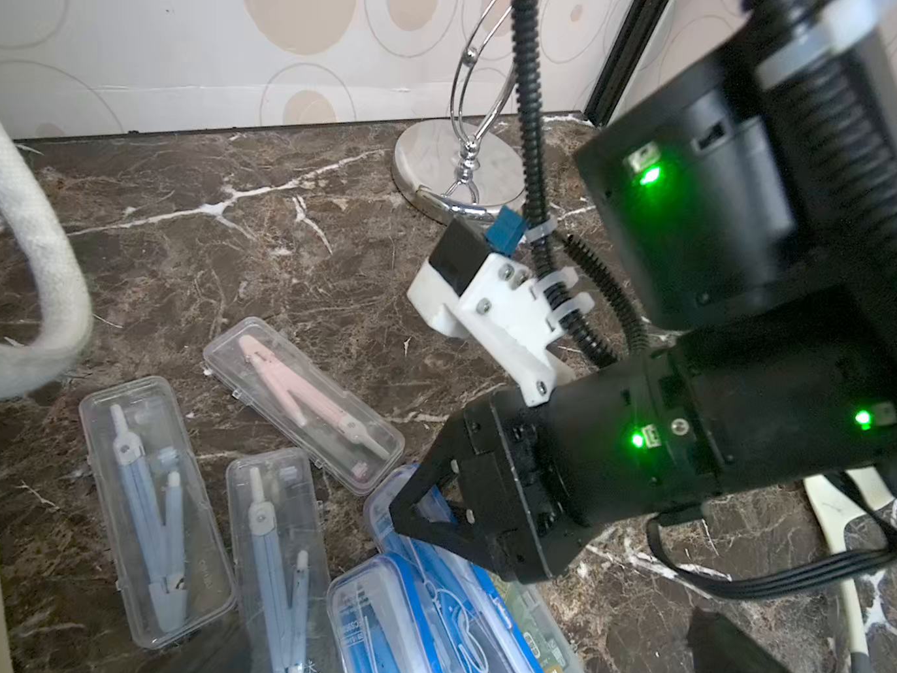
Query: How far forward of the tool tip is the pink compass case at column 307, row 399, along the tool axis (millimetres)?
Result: around 191 millimetres
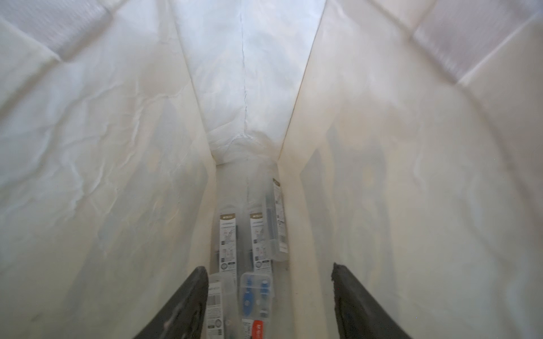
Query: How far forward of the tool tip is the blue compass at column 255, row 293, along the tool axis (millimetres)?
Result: around 91 millimetres
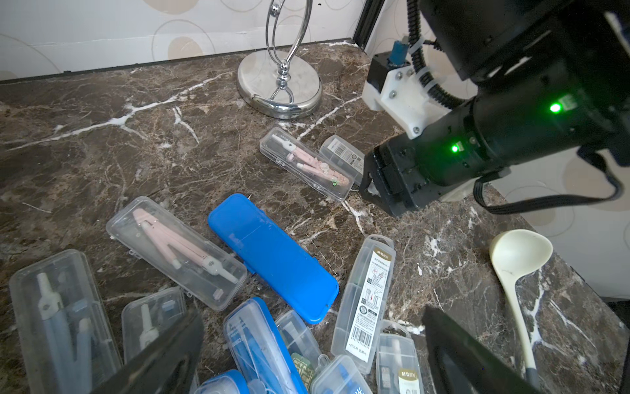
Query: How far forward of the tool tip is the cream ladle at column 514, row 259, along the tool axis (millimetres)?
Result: around 180 millimetres
